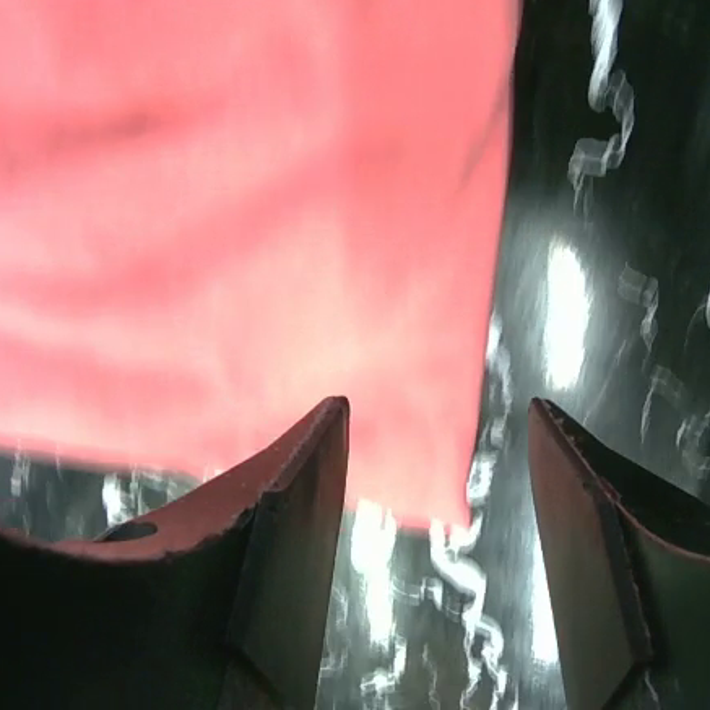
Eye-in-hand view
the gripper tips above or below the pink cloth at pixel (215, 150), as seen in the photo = below
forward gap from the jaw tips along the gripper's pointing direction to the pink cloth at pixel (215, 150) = 8.9 centimeters
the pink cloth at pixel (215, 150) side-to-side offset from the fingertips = left by 6.9 centimeters
